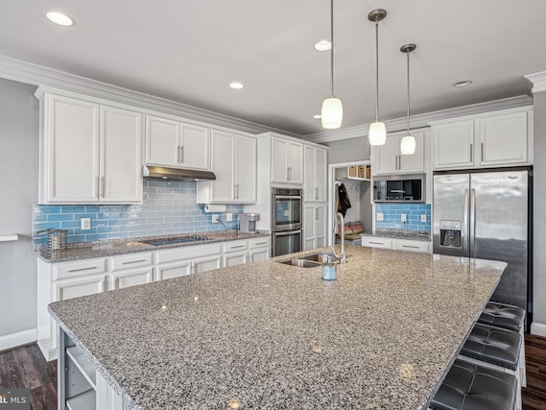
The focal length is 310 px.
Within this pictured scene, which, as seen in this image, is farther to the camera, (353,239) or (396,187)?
(353,239)

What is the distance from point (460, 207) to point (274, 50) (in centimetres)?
261

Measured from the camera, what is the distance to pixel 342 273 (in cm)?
199

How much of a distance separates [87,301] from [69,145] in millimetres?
1864

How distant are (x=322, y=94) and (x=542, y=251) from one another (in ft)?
8.89

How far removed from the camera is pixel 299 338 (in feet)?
3.45

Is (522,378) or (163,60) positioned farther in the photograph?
(163,60)

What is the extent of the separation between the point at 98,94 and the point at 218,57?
57.8 inches

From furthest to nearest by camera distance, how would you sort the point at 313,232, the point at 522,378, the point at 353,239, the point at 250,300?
the point at 353,239 → the point at 313,232 → the point at 522,378 → the point at 250,300

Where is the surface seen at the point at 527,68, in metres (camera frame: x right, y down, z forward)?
(2.31, -1.24, 2.86)

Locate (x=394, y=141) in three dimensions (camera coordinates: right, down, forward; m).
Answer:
(1.64, -0.86, 4.24)

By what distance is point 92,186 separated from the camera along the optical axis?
2.89m

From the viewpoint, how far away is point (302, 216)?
4.77 m

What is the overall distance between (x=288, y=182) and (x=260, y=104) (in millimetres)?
1208

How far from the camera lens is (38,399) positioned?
6.69 ft

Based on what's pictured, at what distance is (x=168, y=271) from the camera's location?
10.4ft

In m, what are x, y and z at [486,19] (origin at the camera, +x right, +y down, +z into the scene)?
(1.42, -1.24, 2.10)

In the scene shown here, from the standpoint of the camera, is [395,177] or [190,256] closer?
[190,256]

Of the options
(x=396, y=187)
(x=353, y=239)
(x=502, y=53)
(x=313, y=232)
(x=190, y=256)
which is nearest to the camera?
(x=502, y=53)

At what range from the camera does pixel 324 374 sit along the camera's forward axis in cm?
84

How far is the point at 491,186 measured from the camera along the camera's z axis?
3.30 metres

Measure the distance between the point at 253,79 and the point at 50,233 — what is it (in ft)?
7.80

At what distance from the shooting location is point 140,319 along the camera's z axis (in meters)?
1.23
